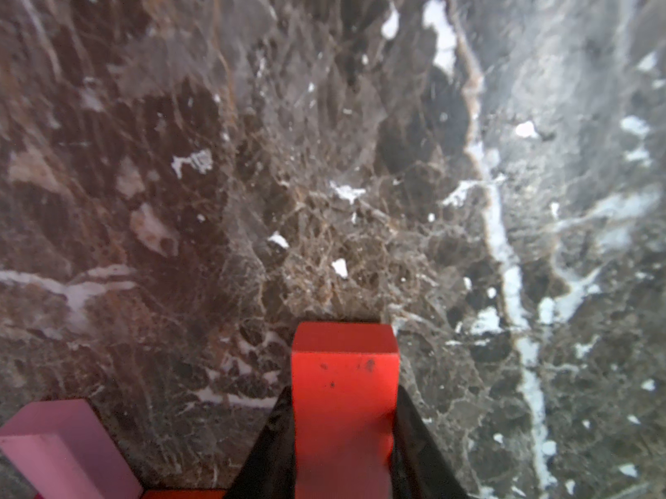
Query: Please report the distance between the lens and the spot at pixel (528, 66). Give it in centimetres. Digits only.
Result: 6.2
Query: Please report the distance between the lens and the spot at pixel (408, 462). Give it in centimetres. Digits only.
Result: 6.6
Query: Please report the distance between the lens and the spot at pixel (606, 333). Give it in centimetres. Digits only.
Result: 8.8
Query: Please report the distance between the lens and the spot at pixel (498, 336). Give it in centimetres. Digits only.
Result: 9.2
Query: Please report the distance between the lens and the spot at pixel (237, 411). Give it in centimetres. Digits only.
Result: 11.9
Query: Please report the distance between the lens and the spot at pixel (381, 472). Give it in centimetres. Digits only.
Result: 8.7
